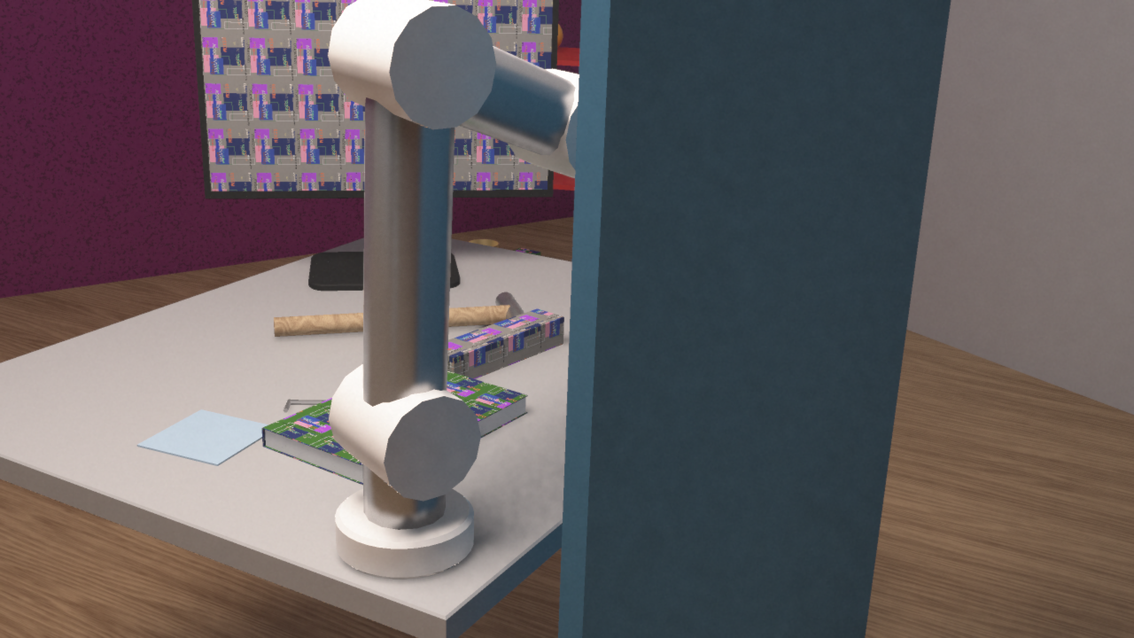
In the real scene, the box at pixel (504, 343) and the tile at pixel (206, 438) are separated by 0.38 m, point to point.
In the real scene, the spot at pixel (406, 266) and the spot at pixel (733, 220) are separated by 0.27 m, point to point.
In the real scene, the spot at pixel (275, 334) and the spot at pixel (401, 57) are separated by 0.74 m, point to point.
